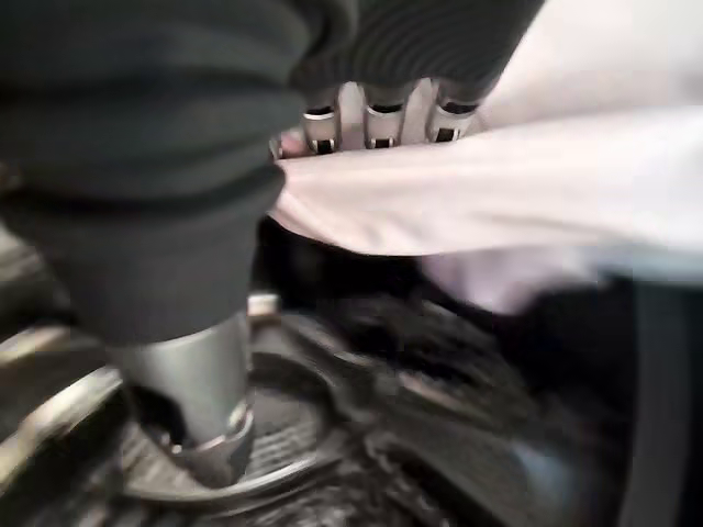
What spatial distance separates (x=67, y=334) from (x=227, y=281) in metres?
0.091

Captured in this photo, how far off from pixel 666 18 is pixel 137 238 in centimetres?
17.7

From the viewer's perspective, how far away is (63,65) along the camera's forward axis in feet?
0.126

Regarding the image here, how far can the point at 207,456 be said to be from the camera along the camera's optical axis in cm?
8.1

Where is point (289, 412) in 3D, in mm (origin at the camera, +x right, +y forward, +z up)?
(-17, 130, -49)

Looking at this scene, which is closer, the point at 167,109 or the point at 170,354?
the point at 167,109

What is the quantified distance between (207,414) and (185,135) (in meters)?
0.057

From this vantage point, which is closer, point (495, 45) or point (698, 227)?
point (495, 45)

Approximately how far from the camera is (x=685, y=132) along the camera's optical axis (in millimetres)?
108

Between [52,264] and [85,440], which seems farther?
[85,440]

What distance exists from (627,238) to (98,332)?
15.8 cm

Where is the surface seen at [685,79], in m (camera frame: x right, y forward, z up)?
(0.123, 0.119, 0.071)

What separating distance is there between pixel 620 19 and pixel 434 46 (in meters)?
0.104

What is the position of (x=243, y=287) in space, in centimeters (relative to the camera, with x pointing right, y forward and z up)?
(-1.8, 6.8, -0.1)

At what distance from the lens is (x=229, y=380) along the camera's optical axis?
7.5cm

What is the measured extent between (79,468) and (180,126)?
121mm

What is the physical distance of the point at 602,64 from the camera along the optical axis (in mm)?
122

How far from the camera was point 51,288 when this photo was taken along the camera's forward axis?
0.120 metres

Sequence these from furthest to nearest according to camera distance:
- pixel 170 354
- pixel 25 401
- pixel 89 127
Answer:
pixel 25 401
pixel 170 354
pixel 89 127

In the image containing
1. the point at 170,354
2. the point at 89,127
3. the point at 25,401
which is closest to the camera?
the point at 89,127

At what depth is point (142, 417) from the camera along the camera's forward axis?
76 millimetres

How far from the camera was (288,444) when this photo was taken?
0.124 m

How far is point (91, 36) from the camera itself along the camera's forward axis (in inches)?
1.47
